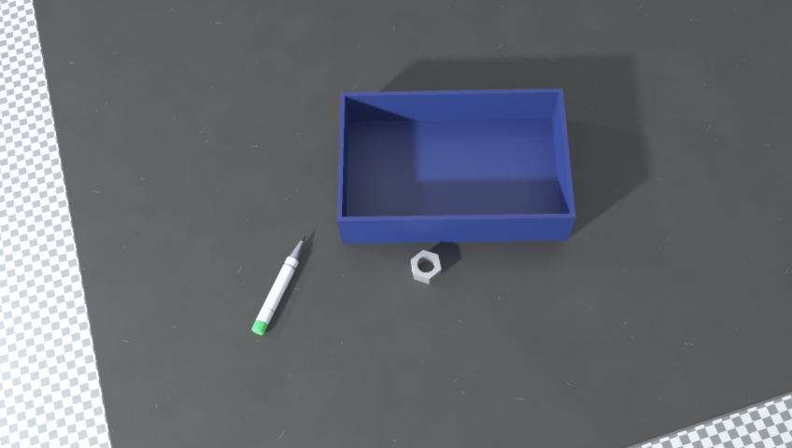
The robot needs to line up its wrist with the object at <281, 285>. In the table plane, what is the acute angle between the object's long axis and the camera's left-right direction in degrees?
68 degrees
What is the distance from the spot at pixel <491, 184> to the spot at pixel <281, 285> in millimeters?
226 millimeters
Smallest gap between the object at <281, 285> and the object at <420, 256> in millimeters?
104 millimeters
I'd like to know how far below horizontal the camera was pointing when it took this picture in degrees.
66 degrees
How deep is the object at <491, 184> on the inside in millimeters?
47 millimeters
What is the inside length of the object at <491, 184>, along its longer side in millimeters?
206 millimeters
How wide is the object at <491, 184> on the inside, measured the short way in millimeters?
129 millimeters
